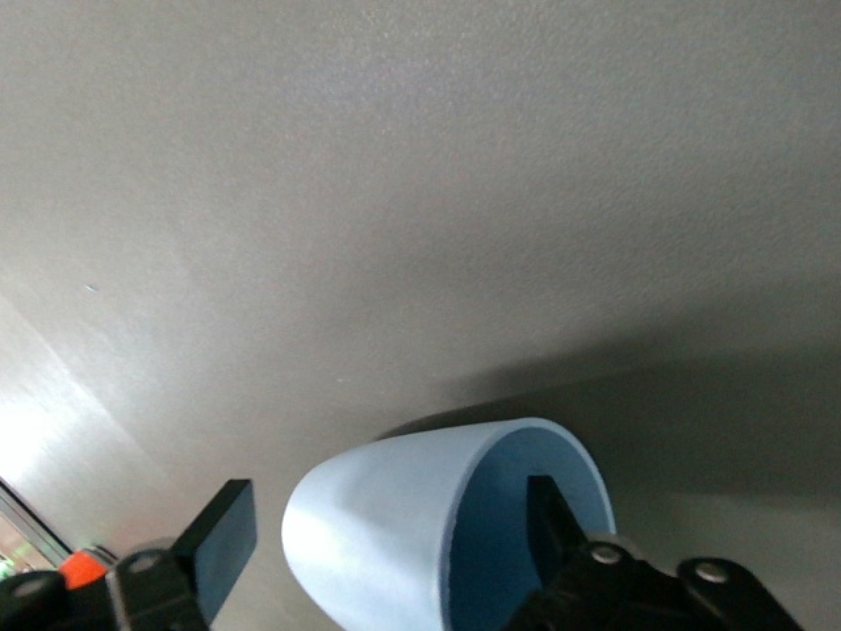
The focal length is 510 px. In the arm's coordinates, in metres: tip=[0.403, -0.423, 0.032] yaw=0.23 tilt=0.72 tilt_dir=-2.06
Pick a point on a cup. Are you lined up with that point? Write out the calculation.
Cup: at (396, 527)
Where the gripper would land if it went straight down: (392, 513)
Gap right in the picture ≈ 0.013 m
Gap up in the picture ≈ 0.024 m, ignoring height (the point only appears below the landing spot because of the viewpoint)
Picture right, in the arm's axes = (cos(yaw), sin(yaw)) = (cos(0.23), sin(0.23)) = (0.974, 0.228)
Picture up, in the arm's axes = (-sin(yaw), cos(yaw)) = (-0.228, 0.974)
Move = gap right · picture right + gap up · picture up = 0.013 · (0.974, 0.228) + 0.024 · (-0.228, 0.974) = (0.007, 0.026) m
Target = tip + move = (0.403, -0.423) + (0.007, 0.026) = (0.410, -0.397) m
Distance to move = √(0.007² + 0.026²) = 0.027 m
Lined up (within 0.02 m)? 0.027 ≥ 0.02, so no
